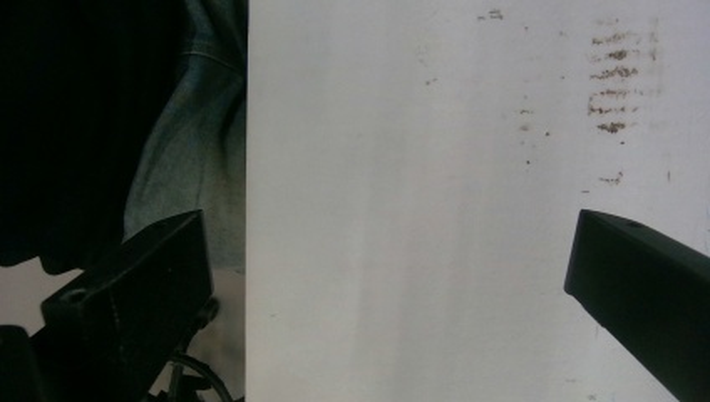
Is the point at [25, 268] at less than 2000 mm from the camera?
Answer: Yep
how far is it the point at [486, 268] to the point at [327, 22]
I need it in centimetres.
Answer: About 19.2 cm
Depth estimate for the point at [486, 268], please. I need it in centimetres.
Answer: About 23.8 cm
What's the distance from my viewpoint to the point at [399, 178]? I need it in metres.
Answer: About 0.239 m
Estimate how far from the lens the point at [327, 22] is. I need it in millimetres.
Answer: About 237 mm
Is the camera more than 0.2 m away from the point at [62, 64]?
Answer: Yep
